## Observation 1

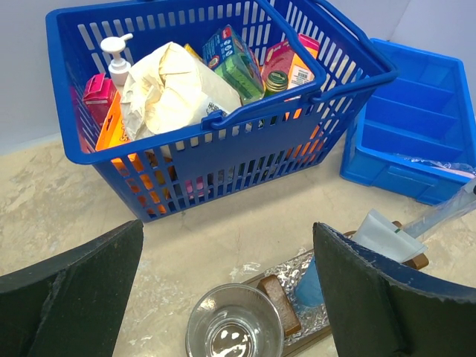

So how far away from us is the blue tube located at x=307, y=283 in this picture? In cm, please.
27.0 cm

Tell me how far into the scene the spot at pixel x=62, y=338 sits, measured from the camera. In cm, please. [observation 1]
8.1 cm

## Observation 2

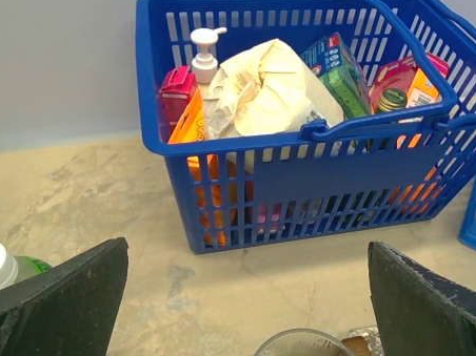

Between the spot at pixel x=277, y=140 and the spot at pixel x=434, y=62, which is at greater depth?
the spot at pixel x=434, y=62

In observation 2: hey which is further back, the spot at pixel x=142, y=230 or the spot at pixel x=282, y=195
the spot at pixel x=142, y=230

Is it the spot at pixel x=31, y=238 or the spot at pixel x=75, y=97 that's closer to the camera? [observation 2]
the spot at pixel x=31, y=238

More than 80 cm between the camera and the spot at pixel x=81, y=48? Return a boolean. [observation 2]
false

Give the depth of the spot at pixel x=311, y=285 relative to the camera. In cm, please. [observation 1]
26.6 cm

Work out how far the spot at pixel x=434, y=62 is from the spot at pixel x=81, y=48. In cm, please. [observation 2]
45.1 cm

